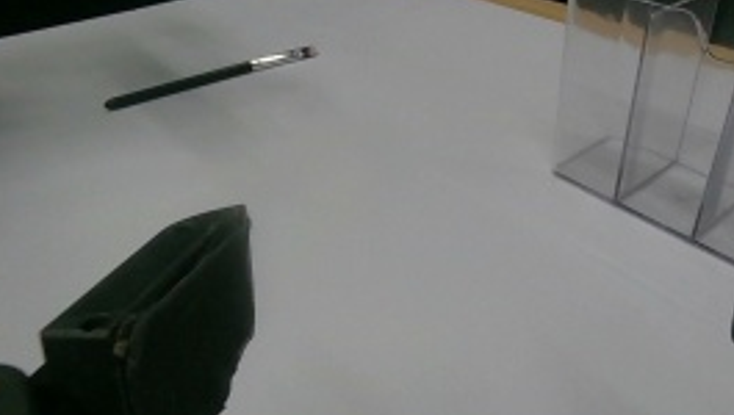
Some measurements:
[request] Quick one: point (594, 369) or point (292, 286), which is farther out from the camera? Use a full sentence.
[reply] When point (292, 286) and point (594, 369) are compared by camera distance, the farther is point (292, 286).
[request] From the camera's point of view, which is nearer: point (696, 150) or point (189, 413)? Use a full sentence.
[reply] Comparing point (696, 150) and point (189, 413), the smaller distance from the camera belongs to point (189, 413).
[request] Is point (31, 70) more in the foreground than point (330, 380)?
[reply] no
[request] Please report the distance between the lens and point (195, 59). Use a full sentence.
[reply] Measured from the camera, point (195, 59) is 48.3 centimeters away.
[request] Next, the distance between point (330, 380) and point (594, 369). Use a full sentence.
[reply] Going straight from point (330, 380) to point (594, 369) covers 9.5 centimeters.
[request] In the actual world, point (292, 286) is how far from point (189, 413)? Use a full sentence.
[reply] Measured point to point, point (292, 286) and point (189, 413) are 18.7 centimeters apart.
